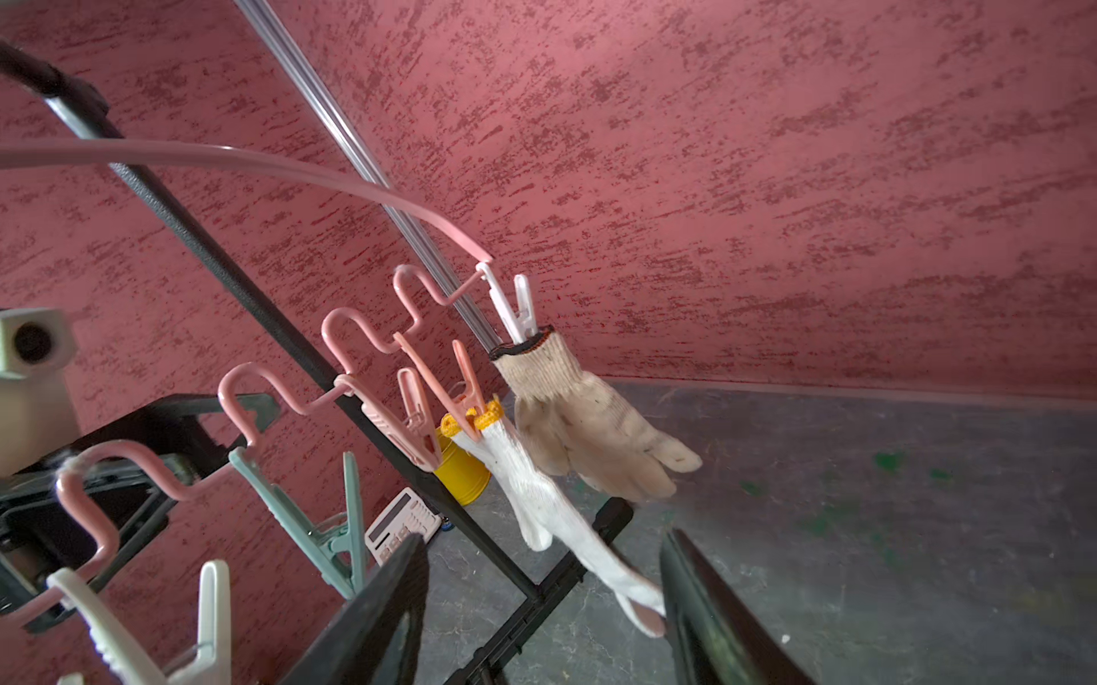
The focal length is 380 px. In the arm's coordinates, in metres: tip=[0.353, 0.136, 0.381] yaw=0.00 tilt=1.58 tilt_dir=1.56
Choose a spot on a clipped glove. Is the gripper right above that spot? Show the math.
Clipped glove: at (584, 431)
Going straight down, the gripper lands: below the picture
Offset right in the picture ~ -0.030 m
Offset up in the picture ~ 0.187 m
Picture right, in the arm's axes = (cos(yaw), sin(yaw)) = (cos(0.00), sin(0.00)) = (1.000, 0.000)
Picture up, in the arm's axes = (-sin(yaw), cos(yaw)) = (0.000, 1.000)
Move = offset right * picture right + offset up * picture up = -0.030 * (1.000, 0.000) + 0.187 * (0.000, 1.000) = (-0.030, 0.187) m
New position = tip + move = (0.353, 0.136) + (-0.030, 0.187) = (0.323, 0.323) m
Length of the move = sqrt((-0.030)**2 + 0.187**2) = 0.189 m
Lined up (within 0.02 m)? 0.189 >= 0.02, so no
